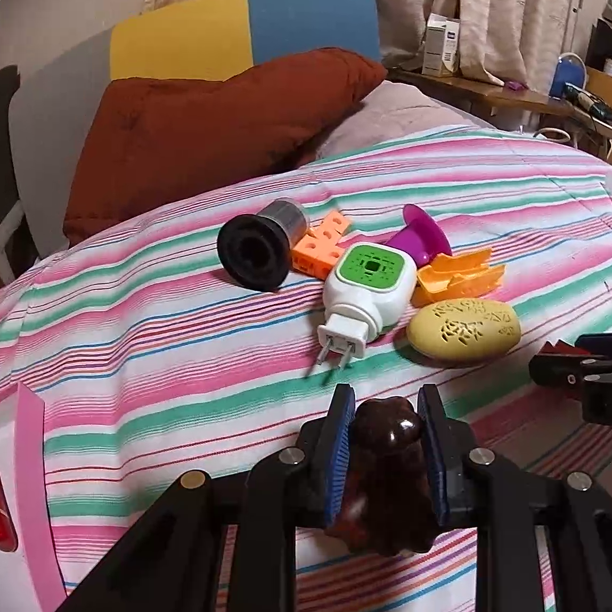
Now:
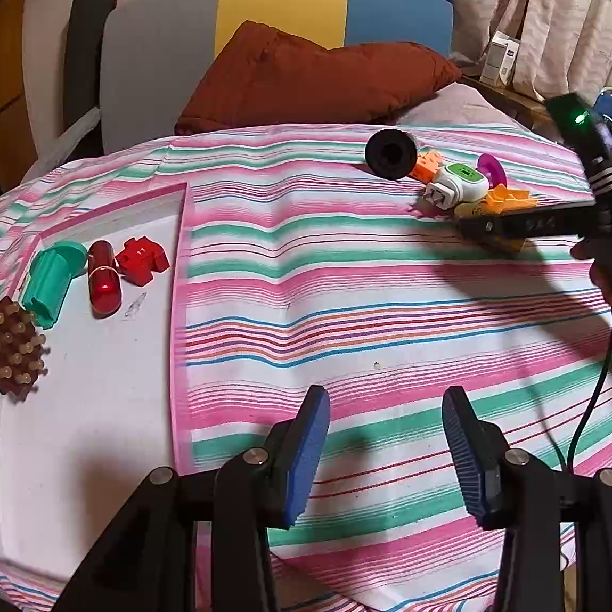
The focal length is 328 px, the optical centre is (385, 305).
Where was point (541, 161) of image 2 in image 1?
[506, 167]
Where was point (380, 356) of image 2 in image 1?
out of view
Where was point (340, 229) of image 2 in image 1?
[175, 438]
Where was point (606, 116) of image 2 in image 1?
[570, 84]
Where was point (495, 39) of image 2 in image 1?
[431, 23]
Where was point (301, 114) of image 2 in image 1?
[184, 183]
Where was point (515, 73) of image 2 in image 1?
[460, 56]
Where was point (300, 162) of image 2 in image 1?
[149, 290]
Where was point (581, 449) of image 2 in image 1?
out of view
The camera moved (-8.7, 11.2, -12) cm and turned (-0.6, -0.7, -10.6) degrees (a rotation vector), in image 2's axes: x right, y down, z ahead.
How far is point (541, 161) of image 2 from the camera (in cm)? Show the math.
Same point in image 1: (506, 167)
Lens distortion: too large to triangulate
Depth by eye ~ 54.1 cm
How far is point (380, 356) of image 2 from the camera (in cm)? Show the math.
Same point in image 1: out of view, so can't triangulate
Depth by eye ~ 19.4 cm
